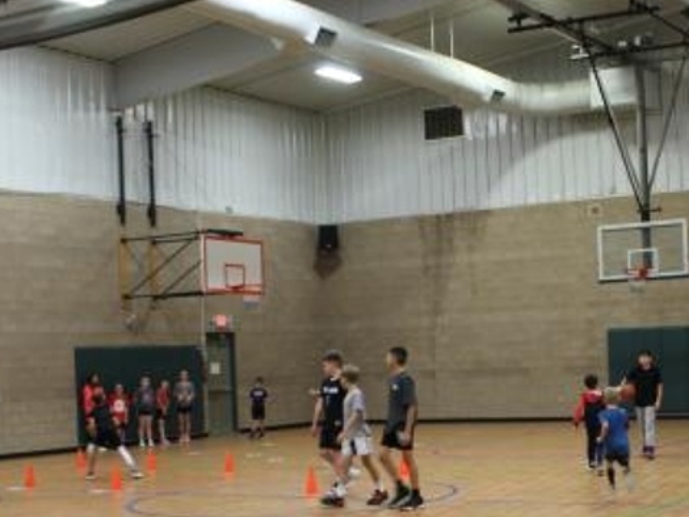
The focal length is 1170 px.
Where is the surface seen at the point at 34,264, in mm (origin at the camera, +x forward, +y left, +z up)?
(24140, 6130, -155)

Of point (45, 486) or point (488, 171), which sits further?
point (488, 171)

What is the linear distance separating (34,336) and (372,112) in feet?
35.9

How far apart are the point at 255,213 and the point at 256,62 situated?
6.04m

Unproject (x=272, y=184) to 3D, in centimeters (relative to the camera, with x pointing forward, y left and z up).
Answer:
(2989, 177, 184)

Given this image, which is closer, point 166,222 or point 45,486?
point 45,486

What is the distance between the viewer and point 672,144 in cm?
2613

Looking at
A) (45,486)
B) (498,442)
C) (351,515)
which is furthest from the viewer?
(498,442)

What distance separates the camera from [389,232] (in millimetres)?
30253

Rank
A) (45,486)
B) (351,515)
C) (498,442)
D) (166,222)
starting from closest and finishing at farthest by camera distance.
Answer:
(351,515), (45,486), (498,442), (166,222)

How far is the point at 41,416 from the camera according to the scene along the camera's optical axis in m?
23.9

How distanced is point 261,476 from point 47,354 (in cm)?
837

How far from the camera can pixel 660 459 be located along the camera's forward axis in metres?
16.8

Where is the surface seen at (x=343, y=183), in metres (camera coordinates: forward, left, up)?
(31.08, 0.00, 1.96)

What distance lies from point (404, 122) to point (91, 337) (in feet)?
32.4

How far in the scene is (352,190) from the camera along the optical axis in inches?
1218

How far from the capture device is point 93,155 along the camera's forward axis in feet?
84.2

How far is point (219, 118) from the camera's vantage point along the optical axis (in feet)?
93.6

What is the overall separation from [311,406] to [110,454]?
7.37 metres

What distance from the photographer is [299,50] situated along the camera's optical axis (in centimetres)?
2106

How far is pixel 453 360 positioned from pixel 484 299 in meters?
1.74

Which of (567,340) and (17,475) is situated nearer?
(17,475)

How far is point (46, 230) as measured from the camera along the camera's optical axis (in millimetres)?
24426
